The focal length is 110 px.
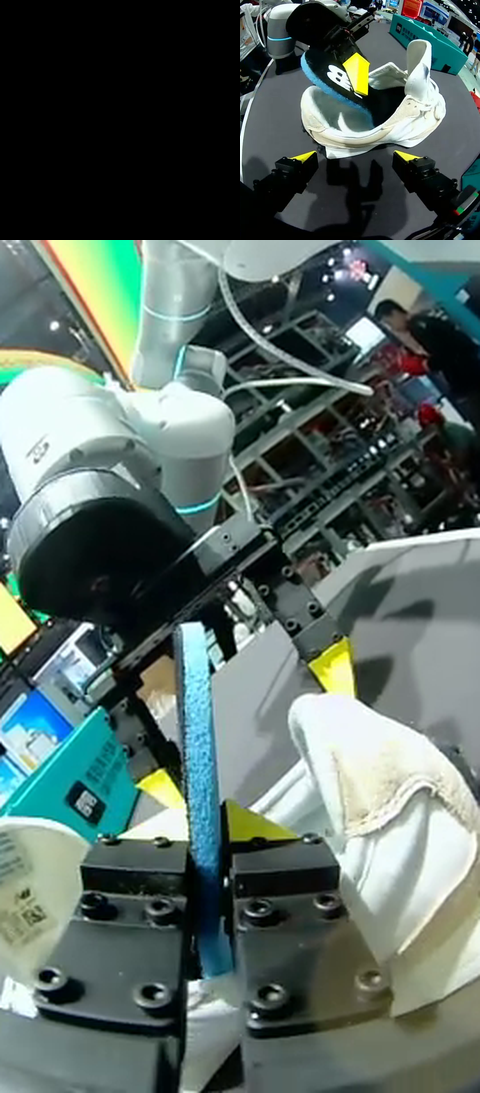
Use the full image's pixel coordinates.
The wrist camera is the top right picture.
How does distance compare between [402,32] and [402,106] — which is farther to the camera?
[402,32]

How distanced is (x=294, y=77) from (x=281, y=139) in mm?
187

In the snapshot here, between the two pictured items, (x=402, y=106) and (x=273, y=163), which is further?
(x=273, y=163)

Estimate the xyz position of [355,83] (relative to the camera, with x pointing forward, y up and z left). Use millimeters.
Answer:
(89, 32, 4)

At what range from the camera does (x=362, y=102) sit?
9.5cm

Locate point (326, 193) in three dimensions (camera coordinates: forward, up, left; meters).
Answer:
(0.150, -0.134, 0.057)

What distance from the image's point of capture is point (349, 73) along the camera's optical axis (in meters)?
0.093

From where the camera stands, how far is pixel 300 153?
176 millimetres

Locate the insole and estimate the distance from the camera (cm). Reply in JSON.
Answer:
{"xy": [335, 83], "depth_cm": 7.5}

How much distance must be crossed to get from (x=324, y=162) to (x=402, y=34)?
58.3cm

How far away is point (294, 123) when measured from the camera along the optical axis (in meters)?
0.200

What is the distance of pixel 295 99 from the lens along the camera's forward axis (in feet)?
0.737

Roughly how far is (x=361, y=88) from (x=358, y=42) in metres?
0.399

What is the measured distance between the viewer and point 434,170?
6.0cm

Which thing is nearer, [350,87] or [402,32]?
[350,87]

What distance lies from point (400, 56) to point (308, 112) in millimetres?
397

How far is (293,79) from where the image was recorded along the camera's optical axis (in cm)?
25.2

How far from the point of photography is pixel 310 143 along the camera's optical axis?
18.7 cm
